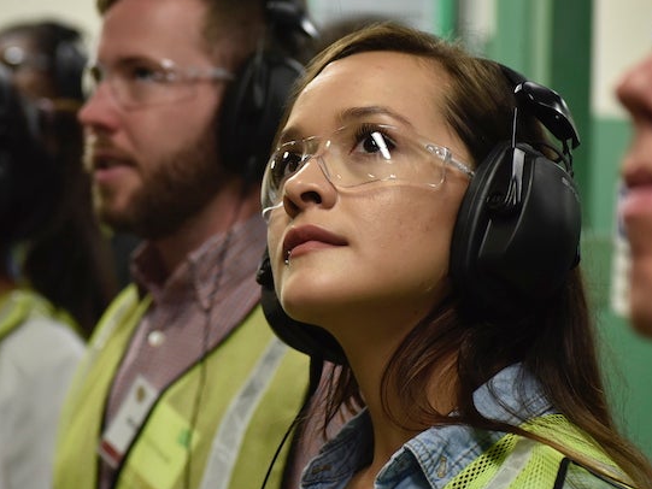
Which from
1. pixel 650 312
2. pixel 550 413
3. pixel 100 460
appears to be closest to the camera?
pixel 650 312

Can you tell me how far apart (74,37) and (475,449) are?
2.42 m

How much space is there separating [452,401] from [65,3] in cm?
774

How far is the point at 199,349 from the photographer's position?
1.88 metres

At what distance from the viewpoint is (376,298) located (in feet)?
4.25

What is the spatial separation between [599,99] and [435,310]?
7055mm

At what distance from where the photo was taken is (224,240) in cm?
198

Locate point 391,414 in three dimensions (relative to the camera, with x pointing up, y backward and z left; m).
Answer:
(-0.17, -1.35, -0.06)

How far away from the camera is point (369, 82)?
1.39 meters

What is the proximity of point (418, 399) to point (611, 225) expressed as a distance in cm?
241

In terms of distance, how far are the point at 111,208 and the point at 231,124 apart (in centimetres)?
23

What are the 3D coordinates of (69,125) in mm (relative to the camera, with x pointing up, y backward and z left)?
(237, -2705, 513)

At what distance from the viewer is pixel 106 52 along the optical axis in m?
2.12

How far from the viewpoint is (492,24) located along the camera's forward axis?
381 centimetres

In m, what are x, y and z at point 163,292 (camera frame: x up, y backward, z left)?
(-0.07, -2.05, 0.25)

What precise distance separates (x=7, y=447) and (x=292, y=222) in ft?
3.43

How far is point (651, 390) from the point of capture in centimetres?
367

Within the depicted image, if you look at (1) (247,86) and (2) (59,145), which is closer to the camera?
(1) (247,86)

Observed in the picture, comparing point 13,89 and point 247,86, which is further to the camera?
point 13,89

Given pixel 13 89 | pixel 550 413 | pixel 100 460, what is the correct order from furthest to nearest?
pixel 13 89
pixel 100 460
pixel 550 413

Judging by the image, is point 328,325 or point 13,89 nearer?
point 328,325

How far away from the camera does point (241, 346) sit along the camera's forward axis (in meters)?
1.81

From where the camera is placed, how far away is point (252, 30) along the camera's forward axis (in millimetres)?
2090
